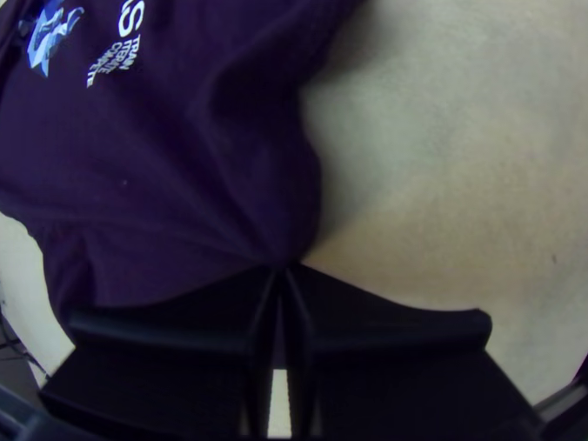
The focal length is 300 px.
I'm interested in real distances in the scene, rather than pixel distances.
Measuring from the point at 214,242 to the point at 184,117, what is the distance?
53 mm

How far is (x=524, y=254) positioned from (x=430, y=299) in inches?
1.65

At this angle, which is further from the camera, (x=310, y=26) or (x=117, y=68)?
(x=117, y=68)

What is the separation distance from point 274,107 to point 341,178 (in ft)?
0.12

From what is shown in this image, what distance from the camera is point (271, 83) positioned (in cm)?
9.9

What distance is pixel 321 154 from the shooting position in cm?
10.9

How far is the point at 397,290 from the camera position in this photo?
108mm

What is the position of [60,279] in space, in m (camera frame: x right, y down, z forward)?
(-0.178, 0.051, 0.175)

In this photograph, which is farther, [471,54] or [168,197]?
[168,197]

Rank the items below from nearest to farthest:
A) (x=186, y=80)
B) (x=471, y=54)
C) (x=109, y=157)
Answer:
(x=471, y=54) → (x=186, y=80) → (x=109, y=157)

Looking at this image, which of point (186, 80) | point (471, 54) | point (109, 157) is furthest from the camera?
point (109, 157)

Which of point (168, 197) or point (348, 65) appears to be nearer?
point (348, 65)

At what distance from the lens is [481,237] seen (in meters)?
0.09

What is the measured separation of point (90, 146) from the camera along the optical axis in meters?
0.14

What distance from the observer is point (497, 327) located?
0.314ft

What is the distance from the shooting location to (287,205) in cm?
10.2

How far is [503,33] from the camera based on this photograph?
7.7 cm

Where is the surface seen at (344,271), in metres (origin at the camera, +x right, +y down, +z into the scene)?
(0.020, 0.020, 0.114)

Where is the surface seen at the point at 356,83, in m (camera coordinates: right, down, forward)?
(0.024, -0.050, 0.101)

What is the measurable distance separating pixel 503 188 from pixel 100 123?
0.618ft

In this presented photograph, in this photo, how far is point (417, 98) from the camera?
0.310 feet

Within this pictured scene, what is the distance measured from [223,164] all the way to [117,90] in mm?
76

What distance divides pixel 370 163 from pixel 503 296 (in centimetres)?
7.6
